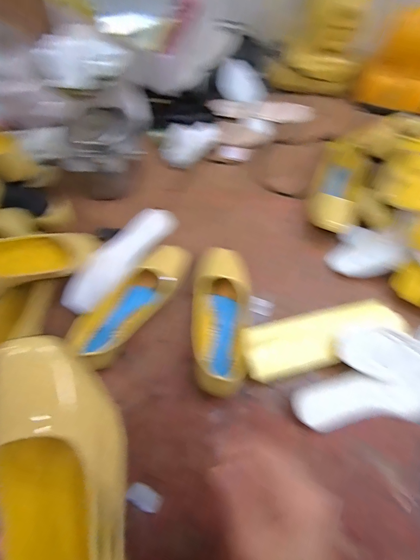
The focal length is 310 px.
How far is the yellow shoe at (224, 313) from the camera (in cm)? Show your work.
Opposite edges: (224, 248), (216, 396)
Actual size across the line of sight ≈ 23.7 cm
Size in pixels = √((224 − 216)² + (396 − 248)²) = 148 px
Distance = focal length × actual size ÷ size in pixels = 310 × 23.7 ÷ 148 = 49.6 cm
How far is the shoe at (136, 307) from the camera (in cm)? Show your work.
Opposite edges: (179, 247), (79, 356)
Actual size across the line of sight ≈ 23.6 cm
Size in pixels = √((179 − 79)² + (356 − 247)²) = 148 px
Distance = focal length × actual size ÷ size in pixels = 310 × 23.6 ÷ 148 = 49.4 cm
